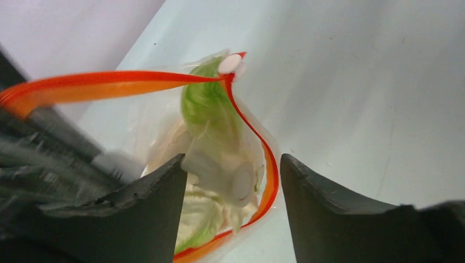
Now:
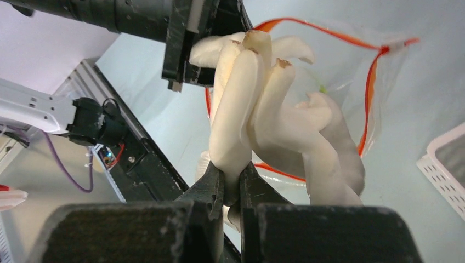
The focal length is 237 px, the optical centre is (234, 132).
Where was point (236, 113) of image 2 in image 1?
moved
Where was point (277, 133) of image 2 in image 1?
moved
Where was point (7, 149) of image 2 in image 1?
out of view
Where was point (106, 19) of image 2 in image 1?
moved
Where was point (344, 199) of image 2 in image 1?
moved
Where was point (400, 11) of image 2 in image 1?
[364, 15]
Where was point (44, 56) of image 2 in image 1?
out of view
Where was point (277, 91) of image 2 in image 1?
moved
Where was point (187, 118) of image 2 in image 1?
hidden
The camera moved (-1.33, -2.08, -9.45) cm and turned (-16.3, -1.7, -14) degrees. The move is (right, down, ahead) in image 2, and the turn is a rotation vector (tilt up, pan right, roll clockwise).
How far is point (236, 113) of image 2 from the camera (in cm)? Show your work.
Same point in image 1: it moved, so can't triangulate
Estimated depth ≈ 10.4 cm
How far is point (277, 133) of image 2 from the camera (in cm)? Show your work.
Same point in image 1: it moved, so can't triangulate
Estimated depth ≈ 11.5 cm
